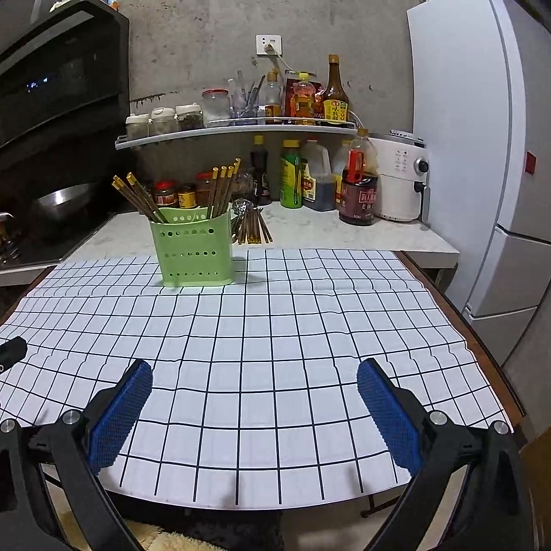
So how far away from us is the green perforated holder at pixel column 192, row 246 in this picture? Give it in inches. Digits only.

17

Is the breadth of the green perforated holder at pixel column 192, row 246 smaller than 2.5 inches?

No.

